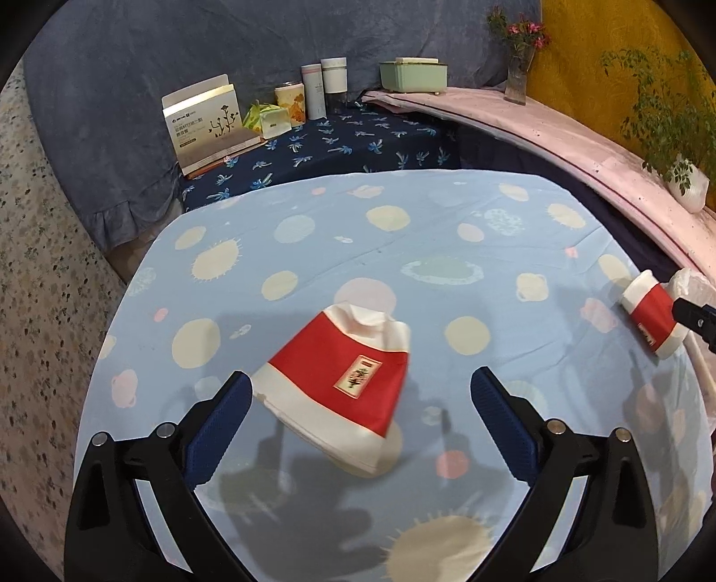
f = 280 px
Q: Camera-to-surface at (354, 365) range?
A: 15.2 centimeters
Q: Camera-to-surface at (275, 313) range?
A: 21.9 centimeters
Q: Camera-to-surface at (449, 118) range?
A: 56.7 centimeters
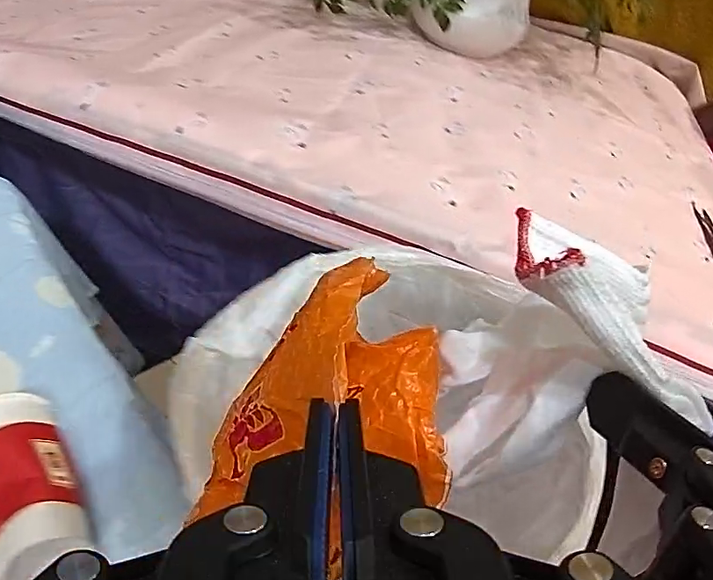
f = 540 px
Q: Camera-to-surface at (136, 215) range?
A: 67.0 centimeters
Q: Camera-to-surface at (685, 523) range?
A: 8.1 centimeters
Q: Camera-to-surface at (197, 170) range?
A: 39.2 centimeters
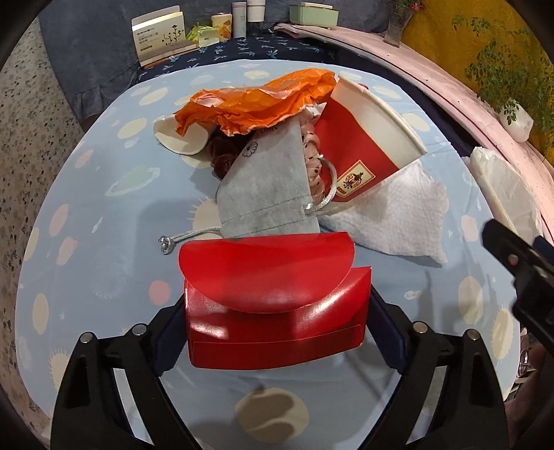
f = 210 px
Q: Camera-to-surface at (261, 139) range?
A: 13.6 centimeters
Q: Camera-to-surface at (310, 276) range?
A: 9.1 centimeters
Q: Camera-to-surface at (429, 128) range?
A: 26.8 centimeters
